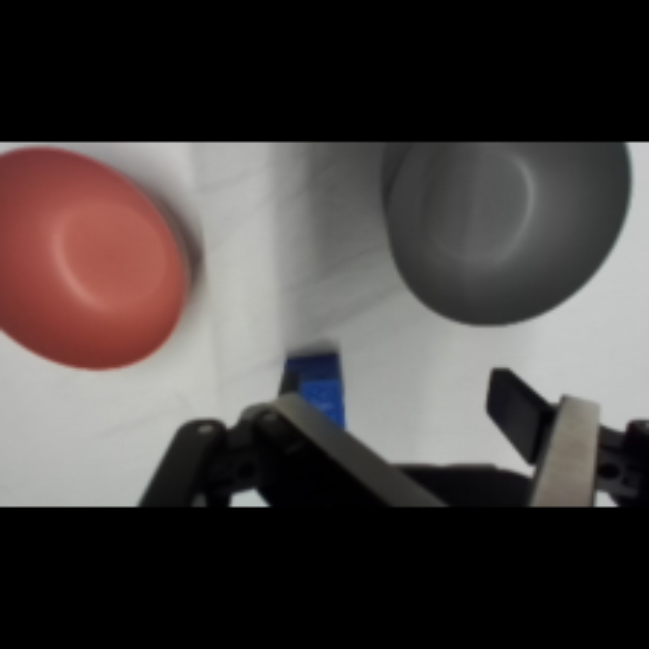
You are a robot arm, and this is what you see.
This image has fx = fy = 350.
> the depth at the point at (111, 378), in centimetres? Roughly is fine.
38cm
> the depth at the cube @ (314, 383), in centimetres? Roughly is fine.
33cm
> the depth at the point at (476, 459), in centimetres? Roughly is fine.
42cm
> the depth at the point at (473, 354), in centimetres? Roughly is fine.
37cm
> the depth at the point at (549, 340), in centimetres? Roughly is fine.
37cm
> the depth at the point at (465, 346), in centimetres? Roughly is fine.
37cm
